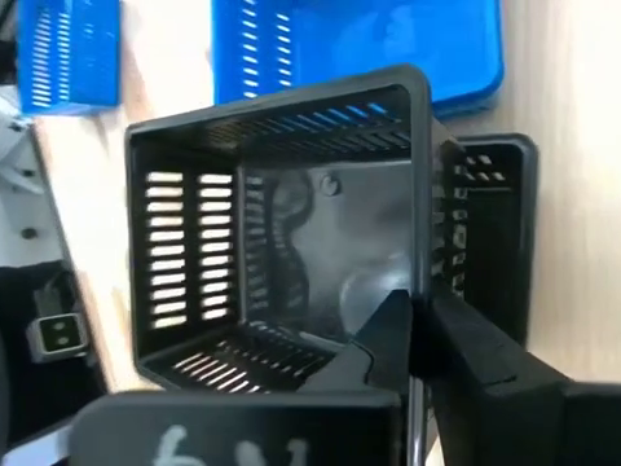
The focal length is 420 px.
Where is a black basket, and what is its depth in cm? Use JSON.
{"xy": [303, 187], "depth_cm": 18.5}
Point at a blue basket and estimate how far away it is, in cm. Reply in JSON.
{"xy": [70, 27], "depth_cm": 43.5}
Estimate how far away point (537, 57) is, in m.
0.21
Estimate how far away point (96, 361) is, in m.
0.50
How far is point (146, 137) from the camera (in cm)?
17.5
